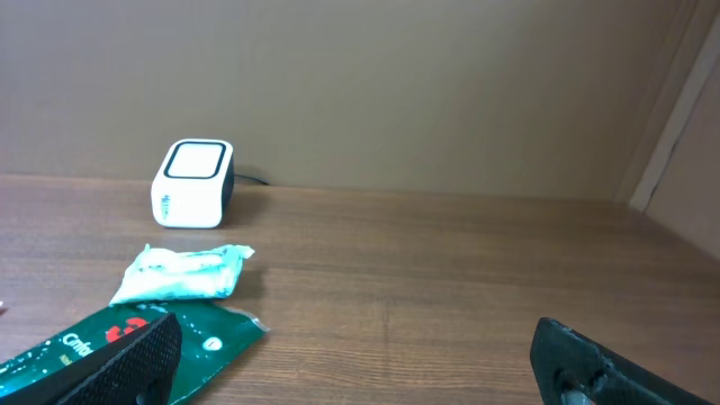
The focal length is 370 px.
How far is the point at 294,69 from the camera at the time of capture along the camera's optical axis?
21.83 inches

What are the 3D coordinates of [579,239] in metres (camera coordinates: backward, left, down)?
(-0.530, -0.327, 0.055)

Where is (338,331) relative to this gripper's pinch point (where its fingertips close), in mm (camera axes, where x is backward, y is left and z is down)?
(-244, 17, 86)

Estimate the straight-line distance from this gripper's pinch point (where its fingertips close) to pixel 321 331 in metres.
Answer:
0.26

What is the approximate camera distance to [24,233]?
0.45 meters

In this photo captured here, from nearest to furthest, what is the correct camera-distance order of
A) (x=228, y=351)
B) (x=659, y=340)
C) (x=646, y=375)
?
(x=646, y=375), (x=228, y=351), (x=659, y=340)

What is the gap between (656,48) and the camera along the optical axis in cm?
55.7

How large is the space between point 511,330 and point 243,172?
18.49 inches

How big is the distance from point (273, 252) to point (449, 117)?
353mm

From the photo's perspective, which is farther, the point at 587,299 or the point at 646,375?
the point at 587,299

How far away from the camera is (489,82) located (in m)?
0.57

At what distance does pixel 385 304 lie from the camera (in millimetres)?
377

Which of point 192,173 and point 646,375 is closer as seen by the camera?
point 646,375

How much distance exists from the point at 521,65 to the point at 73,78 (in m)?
0.69

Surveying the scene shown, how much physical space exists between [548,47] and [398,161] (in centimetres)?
28.6

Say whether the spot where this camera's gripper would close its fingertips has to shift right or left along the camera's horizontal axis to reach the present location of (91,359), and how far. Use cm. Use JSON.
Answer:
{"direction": "left", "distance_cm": 5.0}

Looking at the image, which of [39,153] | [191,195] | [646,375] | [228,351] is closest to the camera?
[646,375]

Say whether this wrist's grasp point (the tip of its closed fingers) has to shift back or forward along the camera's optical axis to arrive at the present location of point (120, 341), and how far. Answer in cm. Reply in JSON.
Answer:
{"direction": "back", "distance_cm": 1.9}

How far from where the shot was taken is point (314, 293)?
0.38 meters

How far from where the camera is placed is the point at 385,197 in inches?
24.17

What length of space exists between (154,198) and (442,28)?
1.528 ft

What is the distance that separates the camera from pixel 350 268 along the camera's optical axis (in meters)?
0.43

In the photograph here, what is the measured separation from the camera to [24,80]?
0.55 meters

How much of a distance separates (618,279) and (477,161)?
0.27 metres

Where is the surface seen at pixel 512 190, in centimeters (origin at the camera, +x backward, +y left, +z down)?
(-65.4, -28.0, -2.0)

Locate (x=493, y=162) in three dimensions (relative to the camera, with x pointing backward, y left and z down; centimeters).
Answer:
(-63.0, -23.7, -6.8)

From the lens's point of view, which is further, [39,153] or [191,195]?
[39,153]
